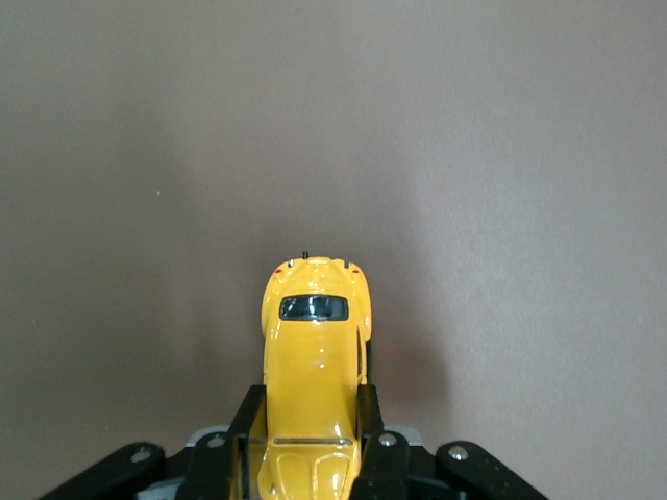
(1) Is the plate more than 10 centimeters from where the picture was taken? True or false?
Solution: The camera can't see the plate from here.
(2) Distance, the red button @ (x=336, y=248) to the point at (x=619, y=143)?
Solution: I can't find the red button in this picture.
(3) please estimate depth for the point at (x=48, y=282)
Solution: Looks like 20.5 centimeters.
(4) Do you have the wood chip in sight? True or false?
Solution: False
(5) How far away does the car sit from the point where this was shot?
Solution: The depth is 14.7 centimeters.
